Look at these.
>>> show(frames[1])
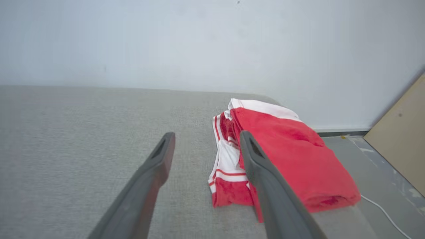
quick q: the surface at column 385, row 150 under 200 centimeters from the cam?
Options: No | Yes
Yes
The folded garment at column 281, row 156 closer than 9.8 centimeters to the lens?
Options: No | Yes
No
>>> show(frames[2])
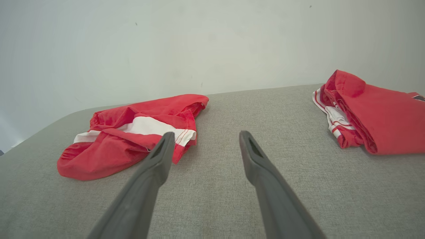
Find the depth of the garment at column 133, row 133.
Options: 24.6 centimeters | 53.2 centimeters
24.6 centimeters
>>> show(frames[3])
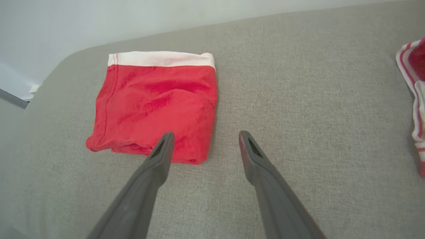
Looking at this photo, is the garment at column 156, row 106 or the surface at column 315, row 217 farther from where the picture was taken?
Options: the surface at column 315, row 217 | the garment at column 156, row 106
the garment at column 156, row 106
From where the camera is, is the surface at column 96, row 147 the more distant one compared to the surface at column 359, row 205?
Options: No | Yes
Yes
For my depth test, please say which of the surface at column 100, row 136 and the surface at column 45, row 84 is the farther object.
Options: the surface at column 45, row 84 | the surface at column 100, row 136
the surface at column 45, row 84
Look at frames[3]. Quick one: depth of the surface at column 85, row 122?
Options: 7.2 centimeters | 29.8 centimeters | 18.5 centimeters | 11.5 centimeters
29.8 centimeters
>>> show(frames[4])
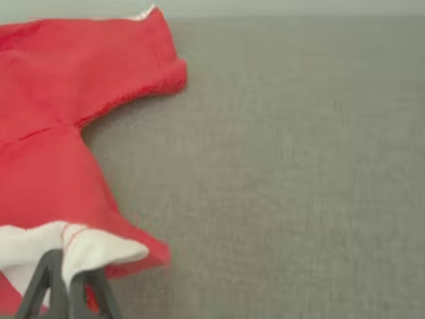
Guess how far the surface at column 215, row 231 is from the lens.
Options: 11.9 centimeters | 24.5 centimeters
24.5 centimeters
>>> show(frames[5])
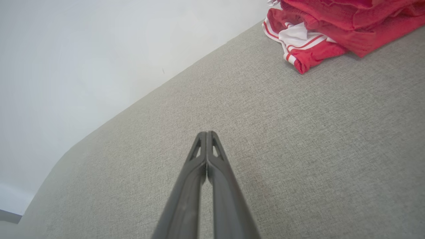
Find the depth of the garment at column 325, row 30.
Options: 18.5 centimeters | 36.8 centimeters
18.5 centimeters
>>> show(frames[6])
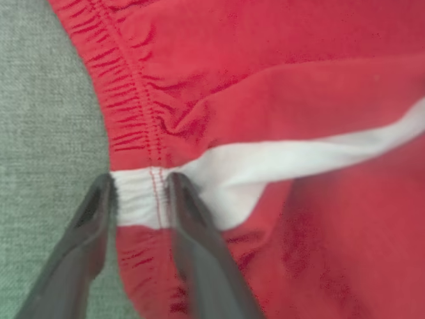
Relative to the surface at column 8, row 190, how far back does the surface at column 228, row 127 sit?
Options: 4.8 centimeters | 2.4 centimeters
2.4 centimeters
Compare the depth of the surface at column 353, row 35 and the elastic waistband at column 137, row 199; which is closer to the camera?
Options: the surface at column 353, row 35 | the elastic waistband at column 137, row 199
the elastic waistband at column 137, row 199
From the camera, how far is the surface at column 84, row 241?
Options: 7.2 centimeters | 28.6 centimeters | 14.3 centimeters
7.2 centimeters
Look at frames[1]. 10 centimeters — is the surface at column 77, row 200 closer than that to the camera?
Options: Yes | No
No
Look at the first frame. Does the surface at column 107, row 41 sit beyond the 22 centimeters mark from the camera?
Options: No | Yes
Yes
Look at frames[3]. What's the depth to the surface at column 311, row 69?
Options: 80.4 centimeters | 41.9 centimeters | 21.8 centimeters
21.8 centimeters
